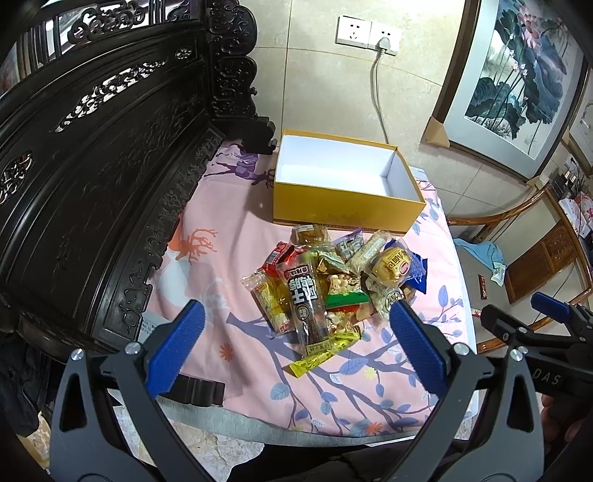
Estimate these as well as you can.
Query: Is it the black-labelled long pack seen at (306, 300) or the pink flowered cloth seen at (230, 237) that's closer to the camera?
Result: The black-labelled long pack.
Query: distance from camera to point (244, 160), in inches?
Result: 25.6in.
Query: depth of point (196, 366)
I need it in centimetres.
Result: 31.5cm.
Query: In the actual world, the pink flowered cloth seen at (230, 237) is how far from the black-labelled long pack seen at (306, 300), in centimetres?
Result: 22.9cm.
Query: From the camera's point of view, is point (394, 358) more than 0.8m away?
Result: No.
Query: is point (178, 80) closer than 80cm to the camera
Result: Yes.
